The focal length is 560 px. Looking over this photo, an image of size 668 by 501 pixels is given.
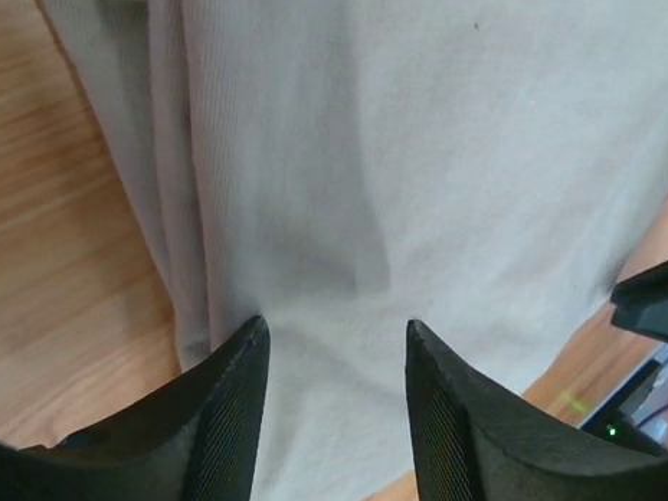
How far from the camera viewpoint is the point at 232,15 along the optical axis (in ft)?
0.335

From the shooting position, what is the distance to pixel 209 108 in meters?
0.109

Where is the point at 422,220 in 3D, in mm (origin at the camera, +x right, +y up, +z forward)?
(26, 9, 166)

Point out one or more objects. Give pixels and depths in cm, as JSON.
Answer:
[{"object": "beige cloth", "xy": [445, 121], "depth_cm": 15.2}]

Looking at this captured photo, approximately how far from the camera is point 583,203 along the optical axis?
22.4 cm

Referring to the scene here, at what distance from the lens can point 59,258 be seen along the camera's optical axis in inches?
4.76

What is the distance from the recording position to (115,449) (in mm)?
65

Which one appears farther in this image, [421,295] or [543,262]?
[543,262]

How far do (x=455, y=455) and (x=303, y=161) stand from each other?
2.88 inches

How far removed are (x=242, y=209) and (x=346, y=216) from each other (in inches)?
1.27

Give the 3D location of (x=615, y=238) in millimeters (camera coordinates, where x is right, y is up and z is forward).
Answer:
(137, 6, 271)

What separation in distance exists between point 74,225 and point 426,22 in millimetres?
92

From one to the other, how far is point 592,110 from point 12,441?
203 mm

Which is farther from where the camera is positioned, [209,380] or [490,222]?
[490,222]

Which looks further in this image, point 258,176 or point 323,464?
point 323,464

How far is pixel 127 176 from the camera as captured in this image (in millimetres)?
116

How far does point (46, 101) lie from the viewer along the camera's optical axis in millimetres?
104

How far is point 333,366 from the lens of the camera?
173 mm
